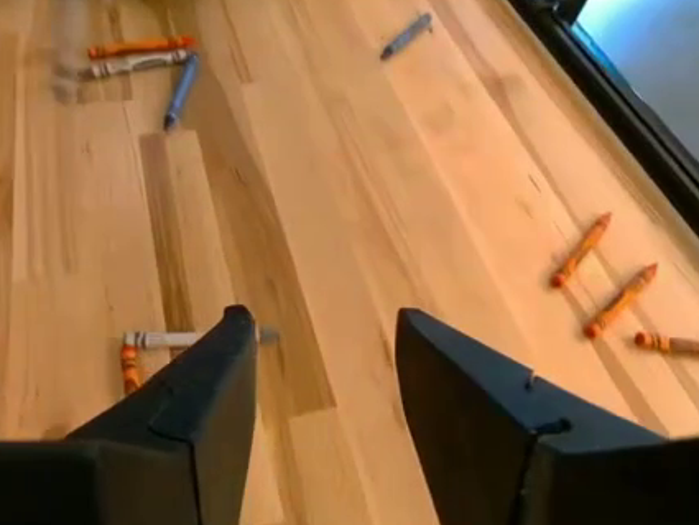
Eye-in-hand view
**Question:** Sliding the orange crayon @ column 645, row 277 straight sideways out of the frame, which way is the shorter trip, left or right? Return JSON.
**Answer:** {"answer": "right"}

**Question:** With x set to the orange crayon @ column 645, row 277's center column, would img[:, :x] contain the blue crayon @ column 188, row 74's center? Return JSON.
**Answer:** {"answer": "yes"}

